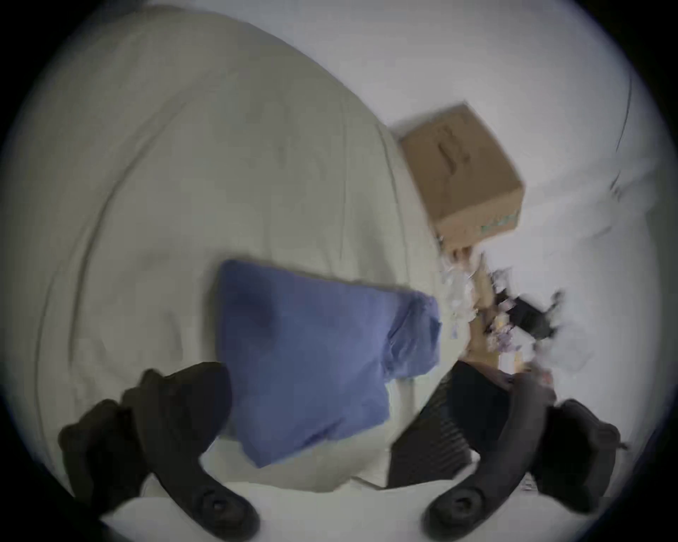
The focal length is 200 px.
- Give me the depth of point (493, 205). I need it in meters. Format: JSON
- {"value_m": 0.700}
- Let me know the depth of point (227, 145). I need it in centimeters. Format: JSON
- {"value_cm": 16.4}
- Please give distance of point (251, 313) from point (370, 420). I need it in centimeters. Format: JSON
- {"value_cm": 20.7}
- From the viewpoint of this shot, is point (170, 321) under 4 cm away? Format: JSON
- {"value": false}
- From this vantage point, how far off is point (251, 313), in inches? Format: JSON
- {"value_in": 5.7}
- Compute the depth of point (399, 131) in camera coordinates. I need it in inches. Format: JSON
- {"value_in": 38.0}
